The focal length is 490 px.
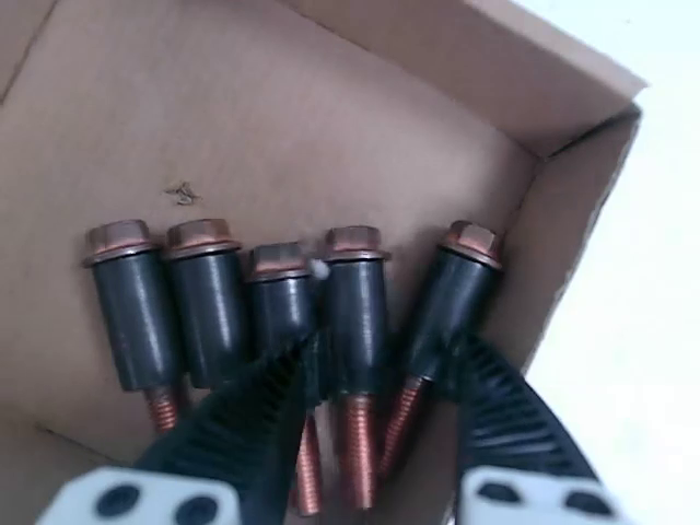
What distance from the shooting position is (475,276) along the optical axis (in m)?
0.135

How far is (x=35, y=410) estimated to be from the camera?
0.458 ft

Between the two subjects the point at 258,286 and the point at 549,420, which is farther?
the point at 258,286

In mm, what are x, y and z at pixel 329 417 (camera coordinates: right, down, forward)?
(-10, 46, 148)

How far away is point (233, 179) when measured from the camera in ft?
0.473

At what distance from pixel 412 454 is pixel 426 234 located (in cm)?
6.3

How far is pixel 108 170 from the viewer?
141mm

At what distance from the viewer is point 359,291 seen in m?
0.133

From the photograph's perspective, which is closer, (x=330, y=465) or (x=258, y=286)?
(x=258, y=286)

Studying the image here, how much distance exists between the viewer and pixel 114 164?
141 mm

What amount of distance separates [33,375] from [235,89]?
0.100m

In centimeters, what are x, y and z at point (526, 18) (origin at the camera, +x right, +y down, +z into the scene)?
(3.6, -5.4, 11.0)

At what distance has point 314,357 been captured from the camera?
0.122 meters

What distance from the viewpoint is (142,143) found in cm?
14.2

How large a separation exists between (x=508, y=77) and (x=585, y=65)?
0.80 inches

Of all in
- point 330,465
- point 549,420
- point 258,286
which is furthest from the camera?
point 330,465

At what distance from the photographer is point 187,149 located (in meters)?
0.143

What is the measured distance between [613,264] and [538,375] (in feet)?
0.140

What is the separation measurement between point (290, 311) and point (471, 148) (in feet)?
0.243

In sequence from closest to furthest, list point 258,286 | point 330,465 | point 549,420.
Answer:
point 549,420
point 258,286
point 330,465

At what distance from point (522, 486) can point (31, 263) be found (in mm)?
138

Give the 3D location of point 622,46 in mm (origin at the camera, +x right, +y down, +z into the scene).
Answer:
(83, -69, 157)
